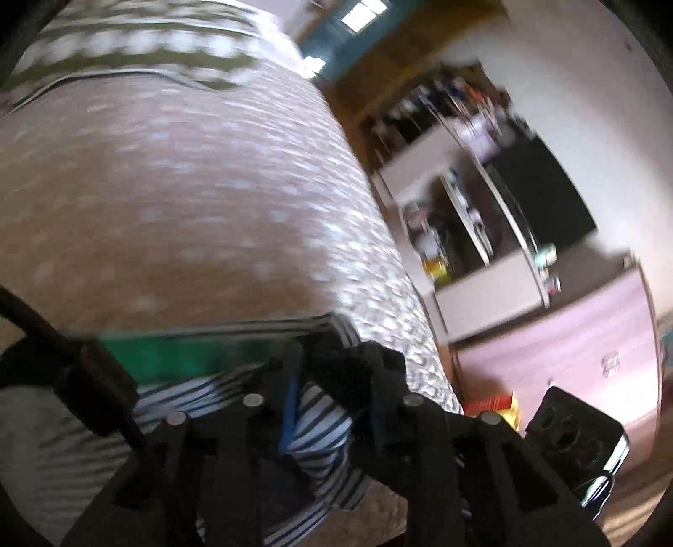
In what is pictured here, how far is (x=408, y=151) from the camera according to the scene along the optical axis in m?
1.454

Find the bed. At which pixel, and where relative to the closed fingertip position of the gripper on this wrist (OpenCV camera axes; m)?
[177, 202], offset (-0.123, -0.097, 0.037)

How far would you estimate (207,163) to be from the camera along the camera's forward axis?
20.1 centimetres

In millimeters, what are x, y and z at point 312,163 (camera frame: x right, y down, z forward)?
(-28, -146, 293)

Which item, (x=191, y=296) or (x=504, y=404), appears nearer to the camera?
(x=191, y=296)

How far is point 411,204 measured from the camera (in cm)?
154.4

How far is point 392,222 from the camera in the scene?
1.533m

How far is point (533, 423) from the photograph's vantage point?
0.132 meters

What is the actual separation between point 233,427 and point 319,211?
0.742ft

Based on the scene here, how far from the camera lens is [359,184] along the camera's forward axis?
34.7 cm

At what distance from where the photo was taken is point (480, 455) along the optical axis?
0.054m

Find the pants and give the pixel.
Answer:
(320, 425)

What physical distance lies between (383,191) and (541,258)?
1072 mm

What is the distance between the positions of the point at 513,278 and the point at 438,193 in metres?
0.730

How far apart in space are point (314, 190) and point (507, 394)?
1.463 metres

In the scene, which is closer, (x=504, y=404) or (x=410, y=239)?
(x=504, y=404)

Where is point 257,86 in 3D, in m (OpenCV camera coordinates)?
(-0.124, -0.313, 0.311)

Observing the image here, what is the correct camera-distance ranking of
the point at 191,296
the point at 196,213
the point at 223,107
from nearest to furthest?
the point at 191,296
the point at 196,213
the point at 223,107

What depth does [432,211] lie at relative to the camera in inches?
59.93
